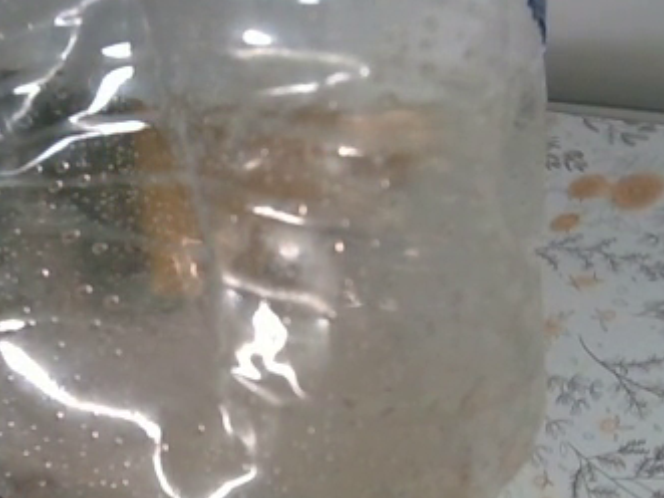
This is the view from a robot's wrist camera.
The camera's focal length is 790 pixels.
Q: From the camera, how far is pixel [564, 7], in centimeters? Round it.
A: 73 cm from the camera.
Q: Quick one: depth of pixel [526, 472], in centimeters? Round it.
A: Looks like 51 cm.
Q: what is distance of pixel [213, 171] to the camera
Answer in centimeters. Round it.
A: Its depth is about 6 cm.
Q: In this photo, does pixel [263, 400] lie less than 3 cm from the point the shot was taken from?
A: No
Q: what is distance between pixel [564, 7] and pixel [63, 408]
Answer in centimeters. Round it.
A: ~74 cm
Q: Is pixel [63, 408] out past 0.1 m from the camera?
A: No
